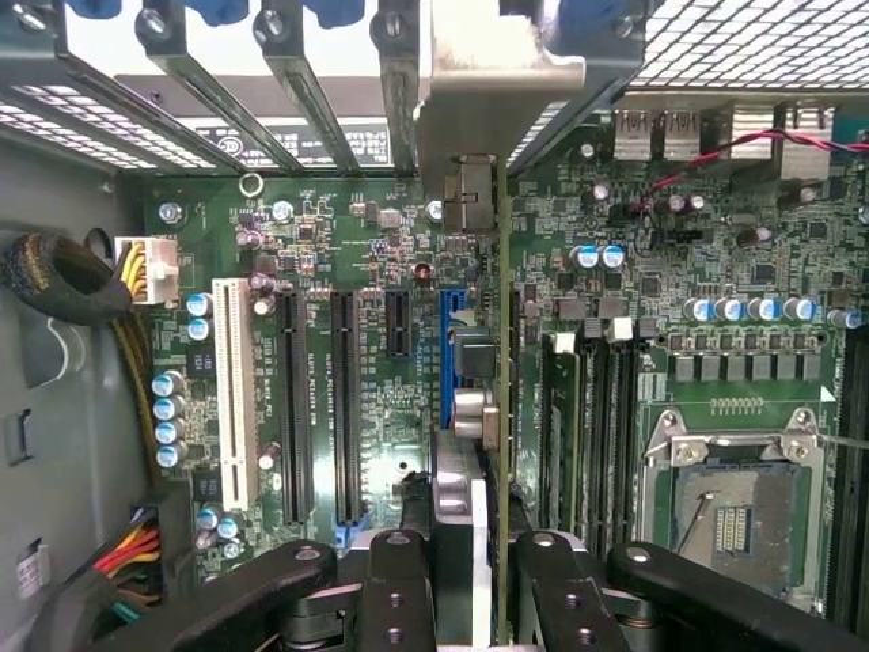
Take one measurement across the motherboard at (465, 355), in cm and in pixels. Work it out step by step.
Actual span ≈ 27.3 cm
Endpoints: (153, 339), (841, 375)
Span in the image = √((841 - 153)² + (375 - 339)²) = 689 px
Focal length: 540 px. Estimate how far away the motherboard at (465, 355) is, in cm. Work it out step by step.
Depth = focal length · actual span / span in the image = 540 · 27.3 / 689 = 21.4 cm
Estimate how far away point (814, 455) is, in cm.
21.5
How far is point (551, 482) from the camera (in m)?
0.213
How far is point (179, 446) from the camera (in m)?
0.203
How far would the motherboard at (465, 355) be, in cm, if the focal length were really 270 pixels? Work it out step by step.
Depth = focal length · actual span / span in the image = 270 · 27.3 / 689 = 10.7 cm
